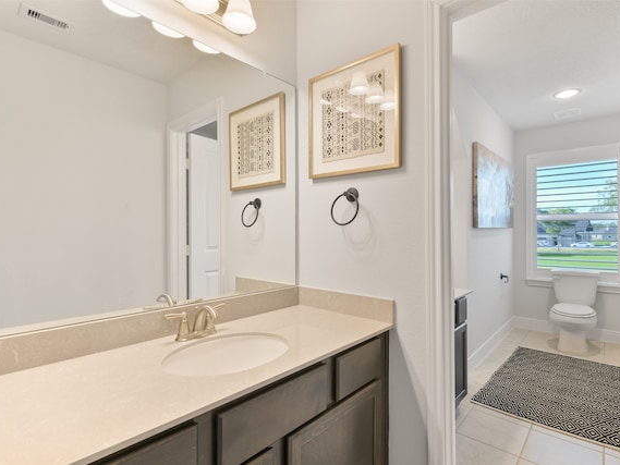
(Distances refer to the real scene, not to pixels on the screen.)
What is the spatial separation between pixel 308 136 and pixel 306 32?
21.5 inches

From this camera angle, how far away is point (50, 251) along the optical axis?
1066 millimetres

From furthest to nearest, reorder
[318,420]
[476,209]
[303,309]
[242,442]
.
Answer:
[476,209] > [303,309] > [318,420] > [242,442]

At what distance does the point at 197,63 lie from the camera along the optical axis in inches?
55.0

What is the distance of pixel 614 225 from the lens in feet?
11.2

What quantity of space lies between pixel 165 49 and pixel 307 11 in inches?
31.0

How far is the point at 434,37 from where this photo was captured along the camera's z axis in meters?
1.24

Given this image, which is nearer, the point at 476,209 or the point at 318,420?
the point at 318,420

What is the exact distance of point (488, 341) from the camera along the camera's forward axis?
313cm

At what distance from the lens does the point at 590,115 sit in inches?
134

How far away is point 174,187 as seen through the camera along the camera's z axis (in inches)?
54.4

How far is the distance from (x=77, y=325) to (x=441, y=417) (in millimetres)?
1301

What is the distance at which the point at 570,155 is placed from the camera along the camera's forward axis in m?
3.62

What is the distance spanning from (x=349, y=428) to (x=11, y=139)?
139 cm

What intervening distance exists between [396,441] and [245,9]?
1879mm

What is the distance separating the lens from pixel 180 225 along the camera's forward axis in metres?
1.41

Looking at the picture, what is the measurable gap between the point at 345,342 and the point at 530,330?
3725 mm

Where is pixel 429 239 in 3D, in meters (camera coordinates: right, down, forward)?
(0.46, 0.03, 1.25)

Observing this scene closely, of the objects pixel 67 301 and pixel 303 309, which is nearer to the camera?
pixel 67 301

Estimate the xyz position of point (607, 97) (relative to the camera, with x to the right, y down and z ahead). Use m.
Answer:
(2.69, -1.22, 2.93)

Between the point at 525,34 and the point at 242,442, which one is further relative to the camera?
the point at 525,34

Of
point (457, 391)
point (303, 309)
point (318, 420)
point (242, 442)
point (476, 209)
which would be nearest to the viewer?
point (242, 442)

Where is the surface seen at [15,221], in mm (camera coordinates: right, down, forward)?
(-863, -32, 999)
